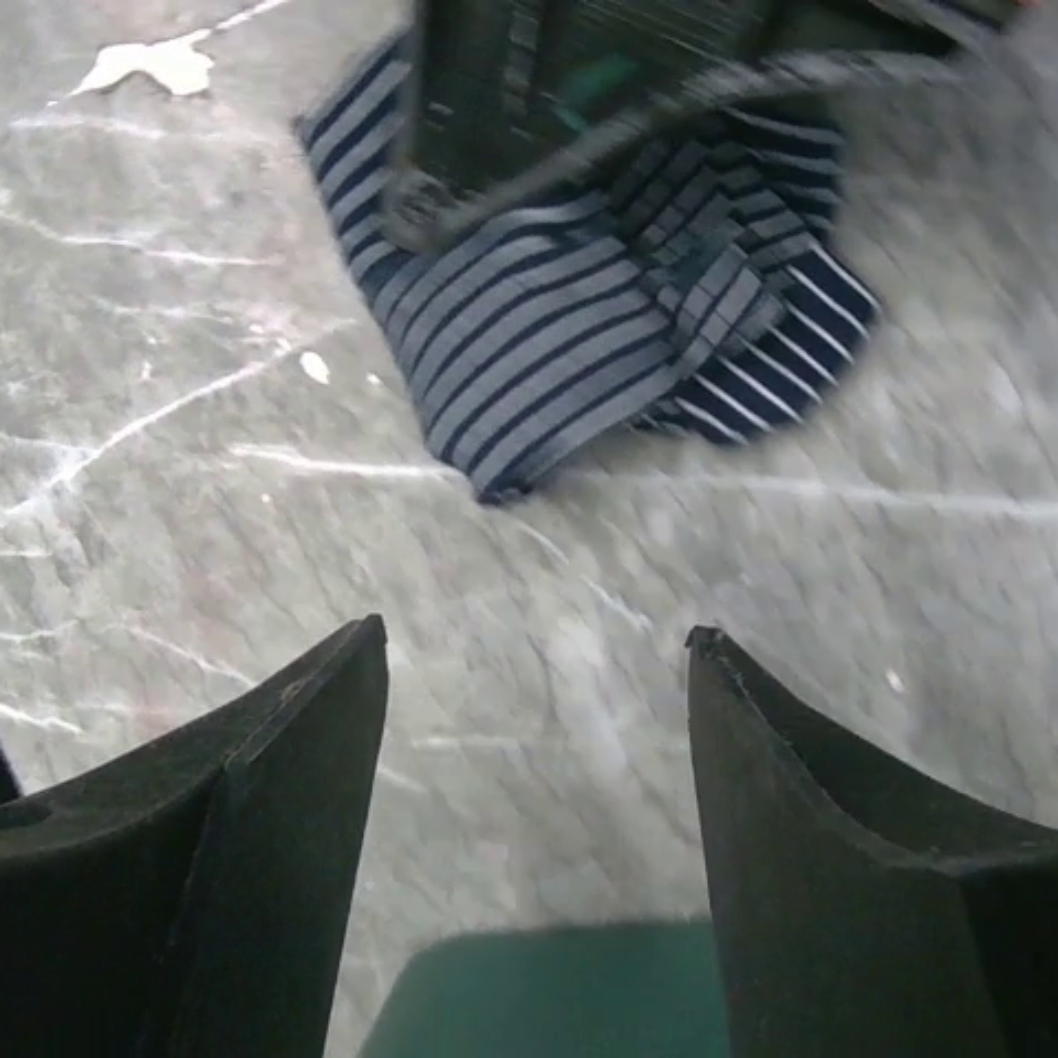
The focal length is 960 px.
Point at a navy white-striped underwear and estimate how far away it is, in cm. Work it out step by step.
Pixel: (644, 303)
Opposite edges: (363, 290), (840, 172)
Size in pixels = sqrt((840 - 363)^2 + (290 - 172)^2) = 491 px
Real size ≈ 11.3 cm
Distance from the camera = focal length * real size / size in pixels = 960 * 11.3 / 491 = 22.1 cm
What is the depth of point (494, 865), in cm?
27.4
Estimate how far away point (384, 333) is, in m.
0.224
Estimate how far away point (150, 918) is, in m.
0.067
